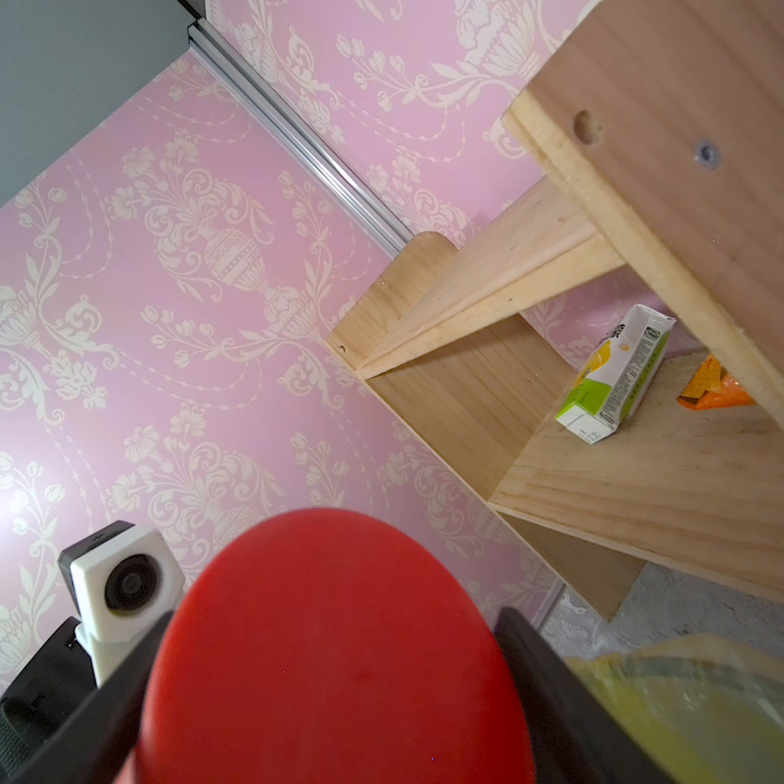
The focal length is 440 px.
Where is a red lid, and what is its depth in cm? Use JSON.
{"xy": [330, 668], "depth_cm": 7.1}
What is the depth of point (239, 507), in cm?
64.1
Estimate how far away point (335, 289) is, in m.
0.708
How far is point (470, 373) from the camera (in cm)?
54.4
